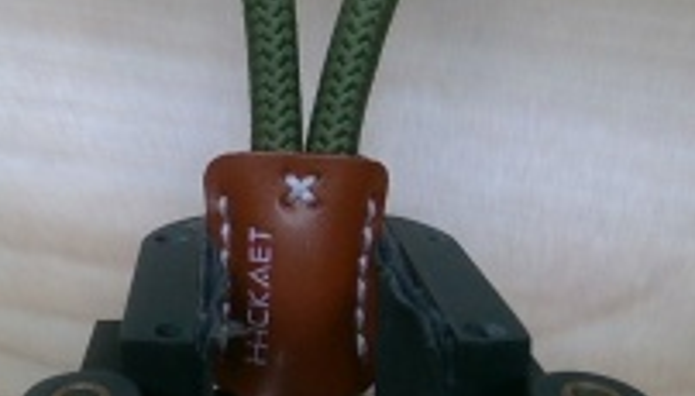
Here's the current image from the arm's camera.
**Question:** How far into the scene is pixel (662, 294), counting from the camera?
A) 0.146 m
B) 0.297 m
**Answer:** A

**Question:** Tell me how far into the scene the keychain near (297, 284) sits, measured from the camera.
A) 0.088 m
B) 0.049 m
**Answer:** A

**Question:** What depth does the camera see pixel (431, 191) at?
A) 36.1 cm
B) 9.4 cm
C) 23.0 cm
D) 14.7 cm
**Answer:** D

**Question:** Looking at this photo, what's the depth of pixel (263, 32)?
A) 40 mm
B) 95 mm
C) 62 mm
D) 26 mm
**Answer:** B

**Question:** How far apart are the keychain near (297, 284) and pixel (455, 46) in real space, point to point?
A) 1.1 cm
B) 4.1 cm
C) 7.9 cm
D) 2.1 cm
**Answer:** C

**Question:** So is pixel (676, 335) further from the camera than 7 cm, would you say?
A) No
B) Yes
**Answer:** B

